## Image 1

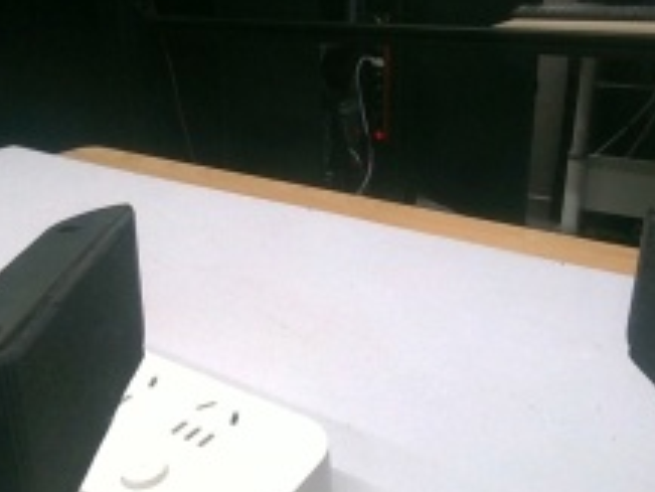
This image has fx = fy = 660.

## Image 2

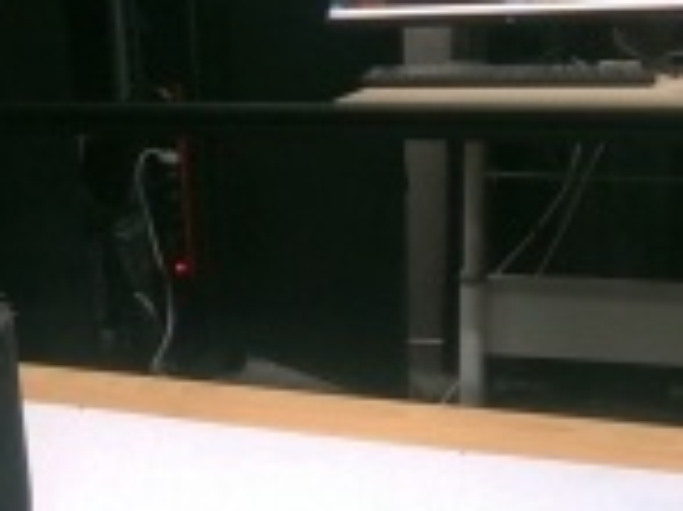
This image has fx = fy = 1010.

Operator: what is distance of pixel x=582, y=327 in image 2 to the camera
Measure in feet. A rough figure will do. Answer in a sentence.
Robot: The camera's distance to pixel x=582, y=327 in image 2 comes out to 6 feet.
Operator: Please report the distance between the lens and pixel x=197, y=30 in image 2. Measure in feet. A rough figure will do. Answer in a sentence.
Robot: Seen from the camera, pixel x=197, y=30 in image 2 lies at a depth of 8 feet.
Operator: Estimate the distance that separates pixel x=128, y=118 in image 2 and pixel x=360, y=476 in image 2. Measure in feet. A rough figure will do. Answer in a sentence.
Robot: Going straight from pixel x=128, y=118 in image 2 to pixel x=360, y=476 in image 2 covers 3 feet.
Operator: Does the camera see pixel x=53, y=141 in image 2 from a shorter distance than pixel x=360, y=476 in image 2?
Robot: Nope.
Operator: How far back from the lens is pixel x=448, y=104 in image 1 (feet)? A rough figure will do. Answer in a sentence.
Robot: Judging by eye, pixel x=448, y=104 in image 1 is 7 feet from the camera.
